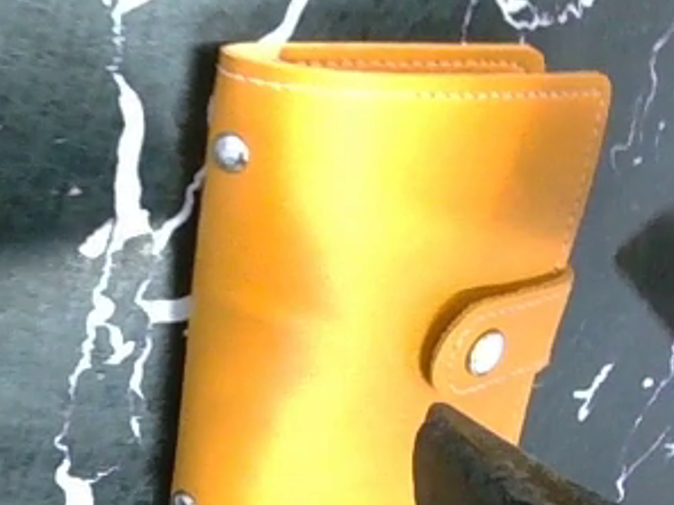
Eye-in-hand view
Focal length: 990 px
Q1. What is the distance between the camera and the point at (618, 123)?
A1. about 22.3 cm

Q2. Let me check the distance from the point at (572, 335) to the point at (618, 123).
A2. about 5.2 cm

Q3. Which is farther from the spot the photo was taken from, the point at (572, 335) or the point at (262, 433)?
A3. the point at (572, 335)

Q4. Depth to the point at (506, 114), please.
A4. about 17.7 cm

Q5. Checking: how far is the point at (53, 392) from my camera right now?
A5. about 17.6 cm

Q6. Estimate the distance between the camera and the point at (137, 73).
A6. about 16.1 cm

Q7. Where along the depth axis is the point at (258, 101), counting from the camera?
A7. about 15.9 cm

